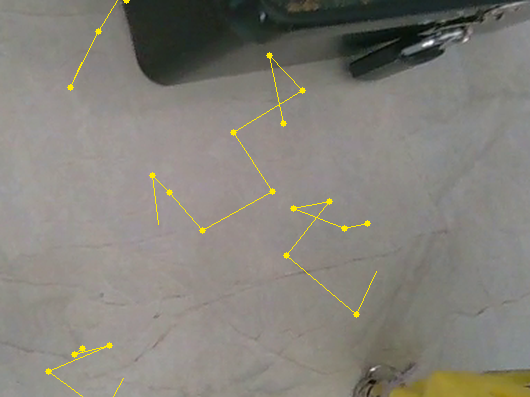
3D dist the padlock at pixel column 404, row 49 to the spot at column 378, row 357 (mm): 150
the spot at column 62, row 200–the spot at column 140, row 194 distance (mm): 32
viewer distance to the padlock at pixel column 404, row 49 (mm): 243
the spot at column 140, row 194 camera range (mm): 215
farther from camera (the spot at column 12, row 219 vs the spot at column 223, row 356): spot at column 223, row 356
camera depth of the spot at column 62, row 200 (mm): 197
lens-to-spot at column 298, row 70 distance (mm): 261
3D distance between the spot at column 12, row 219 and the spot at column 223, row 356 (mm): 106
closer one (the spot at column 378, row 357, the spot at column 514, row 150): spot at column 378, row 357
